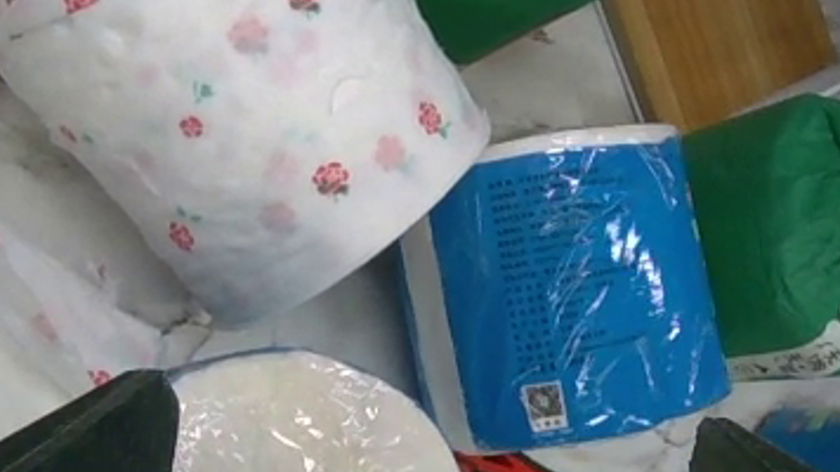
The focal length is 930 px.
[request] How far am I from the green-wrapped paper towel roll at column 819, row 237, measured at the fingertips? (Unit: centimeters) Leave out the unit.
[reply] 24.8
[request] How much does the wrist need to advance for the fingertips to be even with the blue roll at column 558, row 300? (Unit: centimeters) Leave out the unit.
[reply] 11.9
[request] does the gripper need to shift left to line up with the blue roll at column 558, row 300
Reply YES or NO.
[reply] NO
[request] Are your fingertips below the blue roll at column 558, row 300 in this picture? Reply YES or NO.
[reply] YES
